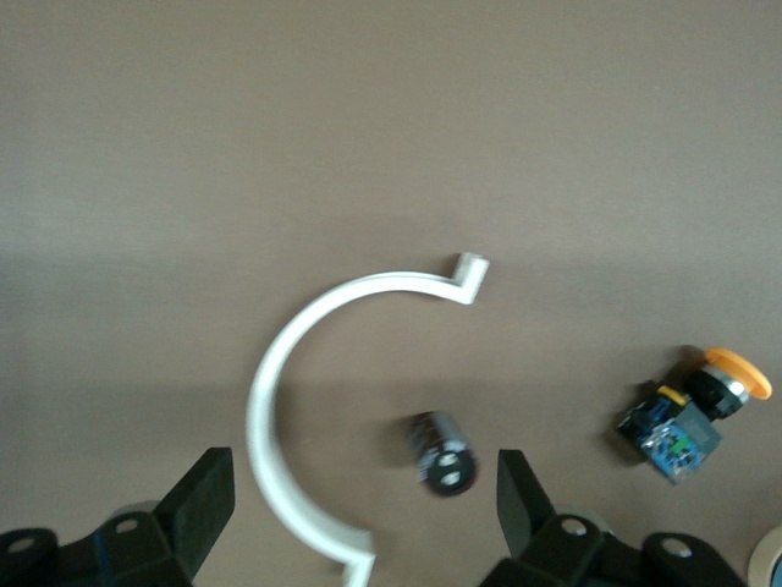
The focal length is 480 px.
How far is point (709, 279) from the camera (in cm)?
28.8
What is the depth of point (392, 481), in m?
0.275
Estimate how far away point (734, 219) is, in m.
0.287
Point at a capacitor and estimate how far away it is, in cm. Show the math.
Pixel: (444, 453)
Edges: (417, 459), (469, 446)
Span in the image = sqrt((469 - 417)^2 + (459 - 446)^2) = 54 px
Physical span ≈ 2.7 cm
Distance from the camera = focal length * physical span / span in the image = 480 * 2.7 / 54 = 24.0 cm
